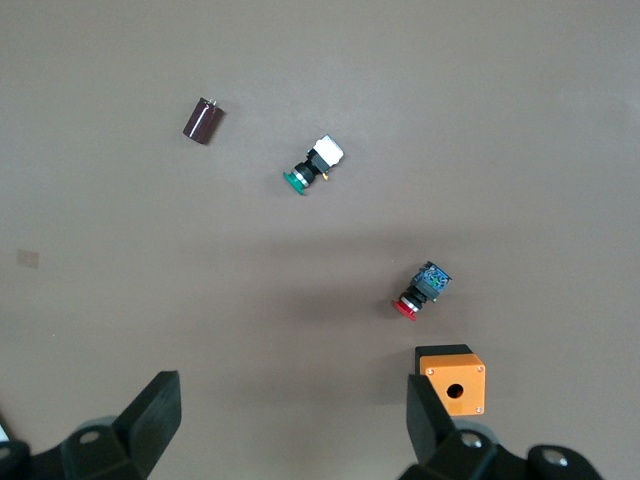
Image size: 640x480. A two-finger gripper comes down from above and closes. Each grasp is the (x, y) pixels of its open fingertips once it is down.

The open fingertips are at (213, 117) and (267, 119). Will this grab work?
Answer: No

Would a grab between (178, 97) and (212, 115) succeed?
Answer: No

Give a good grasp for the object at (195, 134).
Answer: [[188, 112], [221, 132]]

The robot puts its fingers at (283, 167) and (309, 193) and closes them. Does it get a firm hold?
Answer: Yes

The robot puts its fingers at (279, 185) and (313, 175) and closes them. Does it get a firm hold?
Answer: No

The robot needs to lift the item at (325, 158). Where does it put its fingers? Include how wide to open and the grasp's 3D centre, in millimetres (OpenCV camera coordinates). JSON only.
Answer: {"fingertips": [[300, 149], [331, 184]], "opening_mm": 62, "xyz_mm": [-9, -98, 511]}

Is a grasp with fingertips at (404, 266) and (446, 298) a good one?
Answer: Yes

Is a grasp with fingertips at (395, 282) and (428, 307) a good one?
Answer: Yes

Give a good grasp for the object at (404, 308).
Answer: [[404, 277], [436, 301]]

